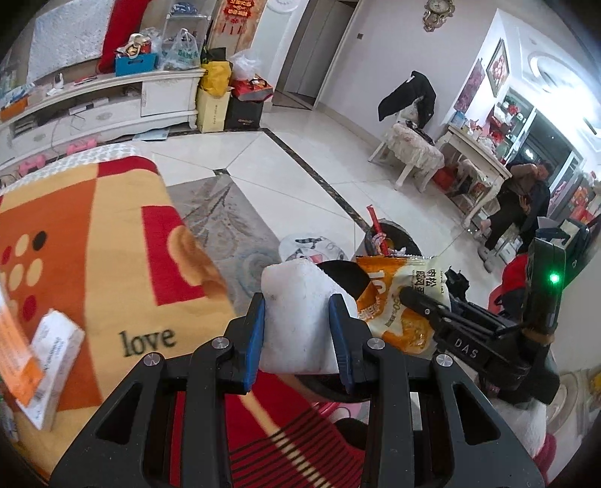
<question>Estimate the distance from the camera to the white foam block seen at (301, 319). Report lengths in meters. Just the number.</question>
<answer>0.11</answer>
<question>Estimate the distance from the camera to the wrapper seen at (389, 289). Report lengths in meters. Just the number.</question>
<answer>0.21</answer>
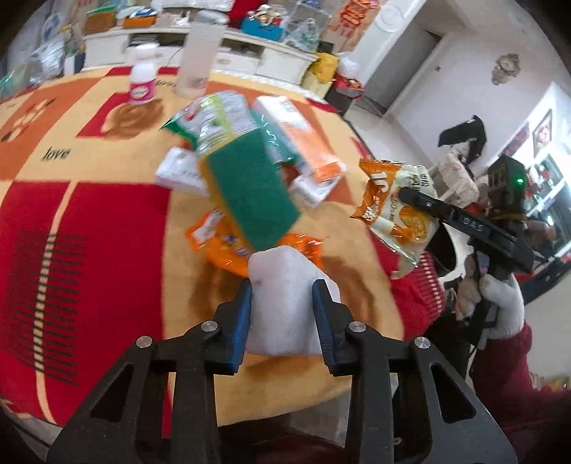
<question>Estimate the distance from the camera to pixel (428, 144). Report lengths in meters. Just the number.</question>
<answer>2.35</answer>
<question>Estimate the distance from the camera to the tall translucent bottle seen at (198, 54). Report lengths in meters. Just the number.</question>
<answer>0.26</answer>
